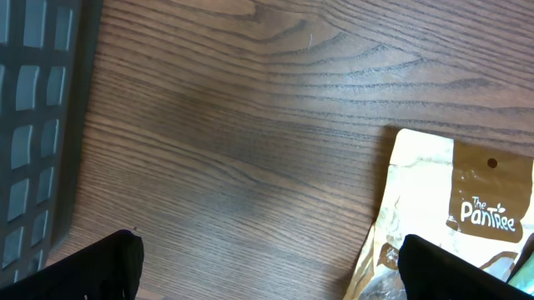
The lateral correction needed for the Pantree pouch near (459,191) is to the right.
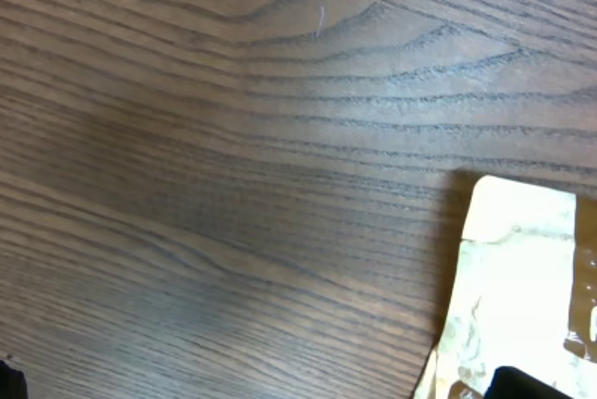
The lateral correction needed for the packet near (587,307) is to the right.
